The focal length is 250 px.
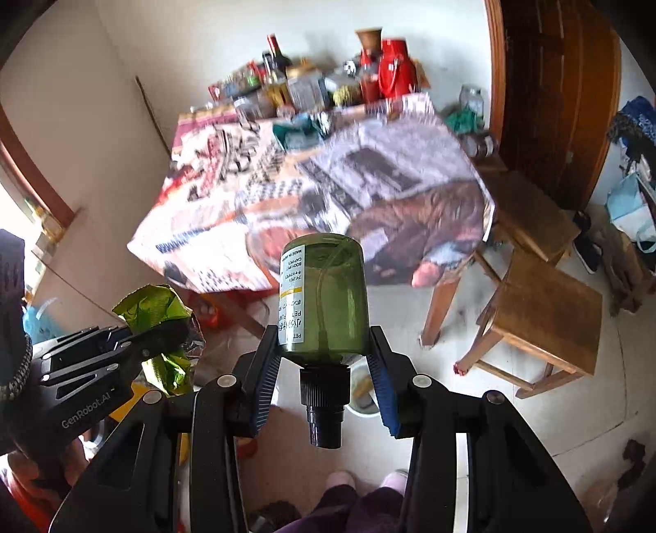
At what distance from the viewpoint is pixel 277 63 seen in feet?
1.892

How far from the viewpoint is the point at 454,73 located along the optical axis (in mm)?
628

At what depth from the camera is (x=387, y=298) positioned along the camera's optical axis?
1023 mm

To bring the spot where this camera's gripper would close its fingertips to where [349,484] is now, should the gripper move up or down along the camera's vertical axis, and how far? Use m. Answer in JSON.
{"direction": "down", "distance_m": 0.665}

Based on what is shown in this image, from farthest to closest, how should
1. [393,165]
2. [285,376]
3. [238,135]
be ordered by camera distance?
[285,376]
[238,135]
[393,165]

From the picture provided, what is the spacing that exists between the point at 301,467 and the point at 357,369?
44.6 centimetres

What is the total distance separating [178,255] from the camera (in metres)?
0.493

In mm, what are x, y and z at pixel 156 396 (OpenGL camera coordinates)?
(-52, -39, -60)

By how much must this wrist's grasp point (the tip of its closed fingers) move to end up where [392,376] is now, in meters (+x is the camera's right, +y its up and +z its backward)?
(0.023, 0.001, 0.051)

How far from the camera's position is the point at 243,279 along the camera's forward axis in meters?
0.540

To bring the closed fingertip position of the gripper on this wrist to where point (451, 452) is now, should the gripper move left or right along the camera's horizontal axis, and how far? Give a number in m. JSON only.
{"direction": "right", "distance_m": 0.031}

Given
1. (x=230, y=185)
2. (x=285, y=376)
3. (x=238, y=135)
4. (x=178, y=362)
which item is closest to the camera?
(x=178, y=362)

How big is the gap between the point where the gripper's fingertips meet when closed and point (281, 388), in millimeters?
912

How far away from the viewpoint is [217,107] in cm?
66.7

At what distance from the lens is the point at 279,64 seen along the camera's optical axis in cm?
57.8

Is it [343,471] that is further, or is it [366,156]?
[343,471]

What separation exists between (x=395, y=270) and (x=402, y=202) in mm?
143

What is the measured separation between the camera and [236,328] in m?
1.105

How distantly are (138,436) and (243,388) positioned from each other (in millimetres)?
39

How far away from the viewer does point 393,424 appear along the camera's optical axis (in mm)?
64

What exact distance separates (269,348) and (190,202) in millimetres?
532

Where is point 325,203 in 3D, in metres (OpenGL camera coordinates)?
(0.007, 0.103, -0.370)

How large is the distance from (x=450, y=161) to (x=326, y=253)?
0.380 m

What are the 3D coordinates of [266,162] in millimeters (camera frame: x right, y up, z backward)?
(-118, 236, -504)

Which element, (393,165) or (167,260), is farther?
(167,260)
